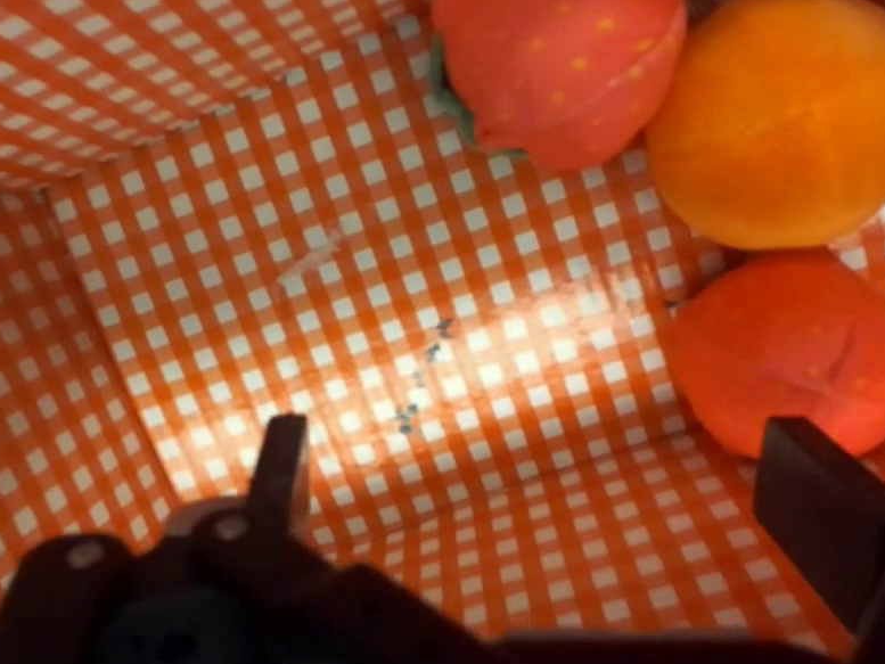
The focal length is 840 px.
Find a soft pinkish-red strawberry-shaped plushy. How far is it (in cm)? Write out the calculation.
Location: (557, 50)
Edges: (441, 54), (684, 40)
Span in pixels = √((684 - 441)² + (54 - 40)²) = 243 px
Physical span ≈ 5.2 cm
Distance = focal length · physical span / span in pixels = 840 · 5.2 / 243 = 18.0 cm
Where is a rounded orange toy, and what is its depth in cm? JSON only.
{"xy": [797, 114], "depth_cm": 16.7}
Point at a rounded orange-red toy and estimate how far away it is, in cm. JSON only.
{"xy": [786, 347], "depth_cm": 20.3}
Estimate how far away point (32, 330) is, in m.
0.227
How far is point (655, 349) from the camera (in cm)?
24.0
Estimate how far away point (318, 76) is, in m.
0.228
